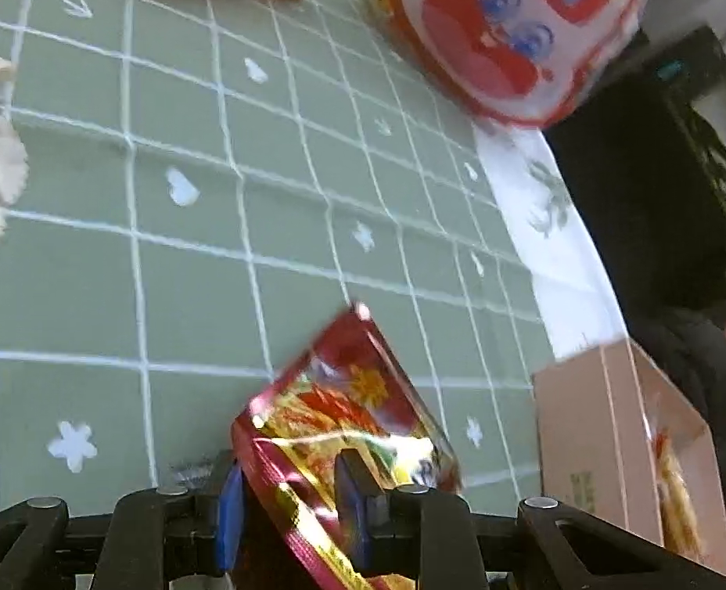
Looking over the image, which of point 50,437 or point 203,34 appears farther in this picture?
point 203,34

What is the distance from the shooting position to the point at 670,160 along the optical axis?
6.394 ft

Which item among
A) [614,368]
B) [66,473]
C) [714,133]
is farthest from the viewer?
[714,133]

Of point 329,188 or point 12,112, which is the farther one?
point 329,188

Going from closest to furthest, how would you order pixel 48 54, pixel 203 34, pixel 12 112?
1. pixel 12 112
2. pixel 48 54
3. pixel 203 34

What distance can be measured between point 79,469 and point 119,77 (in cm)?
16.2

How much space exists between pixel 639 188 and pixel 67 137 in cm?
221.8

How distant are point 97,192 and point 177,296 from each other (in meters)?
0.047

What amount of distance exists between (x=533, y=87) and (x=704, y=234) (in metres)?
1.736

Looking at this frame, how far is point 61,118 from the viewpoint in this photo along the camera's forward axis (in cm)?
18.9

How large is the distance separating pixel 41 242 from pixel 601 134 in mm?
2382

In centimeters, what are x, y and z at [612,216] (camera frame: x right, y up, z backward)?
(97.5, 30.8, -210.9)

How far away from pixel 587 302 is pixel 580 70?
20.1cm

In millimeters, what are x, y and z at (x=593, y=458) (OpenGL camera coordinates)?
(130, -88, -297)

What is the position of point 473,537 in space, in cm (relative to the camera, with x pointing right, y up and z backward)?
(1.8, -3.7, -8.4)

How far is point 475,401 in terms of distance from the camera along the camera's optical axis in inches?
11.73

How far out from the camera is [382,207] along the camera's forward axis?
1.032ft

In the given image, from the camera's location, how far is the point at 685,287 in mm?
1858

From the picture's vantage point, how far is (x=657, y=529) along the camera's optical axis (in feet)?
0.822

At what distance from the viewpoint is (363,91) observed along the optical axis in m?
0.363

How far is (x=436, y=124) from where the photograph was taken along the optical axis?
0.421 metres

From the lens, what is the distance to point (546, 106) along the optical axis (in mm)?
485

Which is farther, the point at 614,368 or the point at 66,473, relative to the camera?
the point at 614,368
